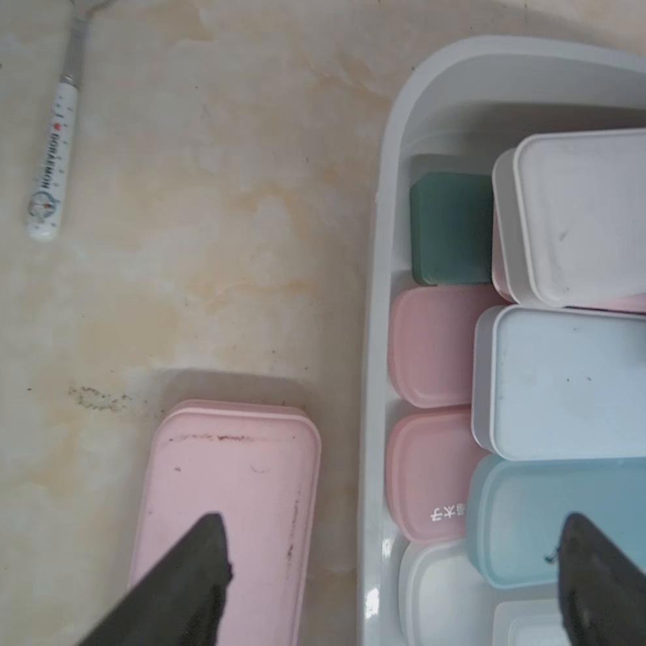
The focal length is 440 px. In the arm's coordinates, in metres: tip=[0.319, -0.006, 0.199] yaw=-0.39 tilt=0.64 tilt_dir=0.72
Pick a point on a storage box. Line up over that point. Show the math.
Storage box: at (376, 337)
Going straight down, the gripper lands at: (284, 392)
Error right in the picture ≈ 0.032 m
Error up in the picture ≈ 0.035 m
Picture right, in the arm's axes = (cos(yaw), sin(yaw)) = (cos(-0.39), sin(-0.39)) = (0.925, -0.380)
Picture up, in the arm's axes = (-sin(yaw), cos(yaw)) = (0.380, 0.925)
Move = error right × picture right + error up × picture up = 0.032 × (0.925, -0.380) + 0.035 × (0.380, 0.925) = (0.043, 0.020) m
New position = tip + move = (0.319, -0.006) + (0.043, 0.020) = (0.362, 0.014) m
Distance to move = √(0.043² + 0.020²) = 0.047 m
Lined up already (within 0.02 m)? 0.047 ≥ 0.02, so no
